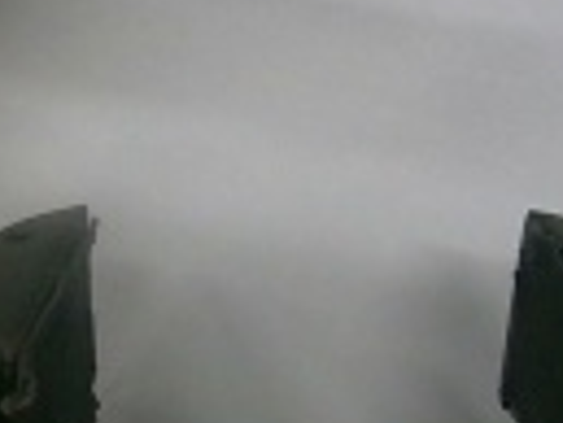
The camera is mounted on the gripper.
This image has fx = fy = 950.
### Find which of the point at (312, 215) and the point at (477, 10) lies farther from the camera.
Looking at the point at (312, 215) and the point at (477, 10), the one further back is the point at (477, 10).

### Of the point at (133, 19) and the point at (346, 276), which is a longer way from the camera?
Of the two, the point at (133, 19) and the point at (346, 276), the farther is the point at (133, 19).

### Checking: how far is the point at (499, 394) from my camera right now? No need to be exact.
From the look of it, the point at (499, 394) is 12 centimetres from the camera.

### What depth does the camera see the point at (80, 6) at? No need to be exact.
From where the picture was taken, the point at (80, 6) is about 16 centimetres away.

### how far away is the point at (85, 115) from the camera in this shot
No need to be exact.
The camera depth at the point at (85, 115) is 15 centimetres.

